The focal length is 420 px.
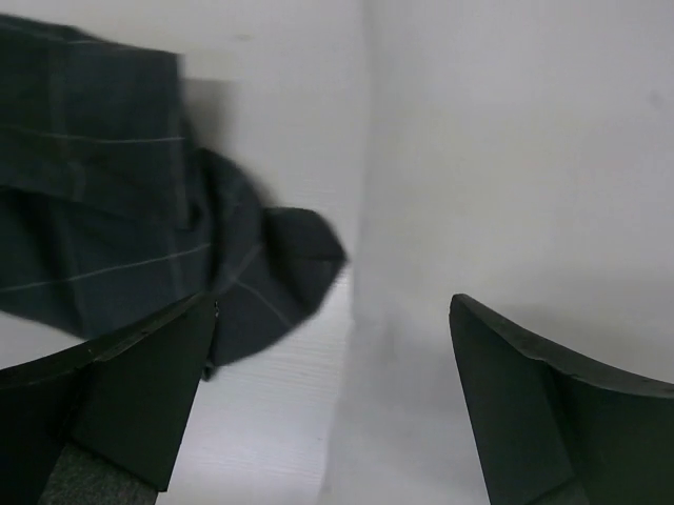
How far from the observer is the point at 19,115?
1.179ft

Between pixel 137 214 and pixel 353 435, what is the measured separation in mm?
281

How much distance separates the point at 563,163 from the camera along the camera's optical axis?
1.261 ft

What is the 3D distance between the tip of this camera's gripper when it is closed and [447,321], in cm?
25.9

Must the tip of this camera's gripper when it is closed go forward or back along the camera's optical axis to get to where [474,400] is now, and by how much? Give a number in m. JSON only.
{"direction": "back", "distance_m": 0.026}

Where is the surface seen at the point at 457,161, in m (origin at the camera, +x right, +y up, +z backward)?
(0.107, 0.085, -0.398)

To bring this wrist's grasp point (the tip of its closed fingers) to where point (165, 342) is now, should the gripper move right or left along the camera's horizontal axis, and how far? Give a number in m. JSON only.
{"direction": "left", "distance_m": 0.043}

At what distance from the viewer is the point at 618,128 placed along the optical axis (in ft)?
1.248

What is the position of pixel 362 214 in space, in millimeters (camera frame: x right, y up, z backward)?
(16, 35, -405)

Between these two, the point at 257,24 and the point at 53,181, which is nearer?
the point at 53,181

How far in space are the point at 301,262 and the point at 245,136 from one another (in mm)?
147

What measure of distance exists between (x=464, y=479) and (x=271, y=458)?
0.181m

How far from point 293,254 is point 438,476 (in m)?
0.245

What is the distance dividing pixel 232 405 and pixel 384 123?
318mm

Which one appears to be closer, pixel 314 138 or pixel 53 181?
pixel 53 181

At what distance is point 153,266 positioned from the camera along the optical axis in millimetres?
398

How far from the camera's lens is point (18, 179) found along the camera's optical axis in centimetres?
28.6

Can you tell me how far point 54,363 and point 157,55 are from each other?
367 mm

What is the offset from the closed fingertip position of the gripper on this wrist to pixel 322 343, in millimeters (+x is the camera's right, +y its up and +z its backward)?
(-17, -72, -250)

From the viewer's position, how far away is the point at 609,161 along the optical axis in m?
0.379

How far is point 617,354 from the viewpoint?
1.181 ft

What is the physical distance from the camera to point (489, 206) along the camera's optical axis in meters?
0.389

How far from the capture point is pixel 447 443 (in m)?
0.372

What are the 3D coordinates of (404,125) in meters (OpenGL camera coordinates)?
(0.058, 0.123, -0.409)
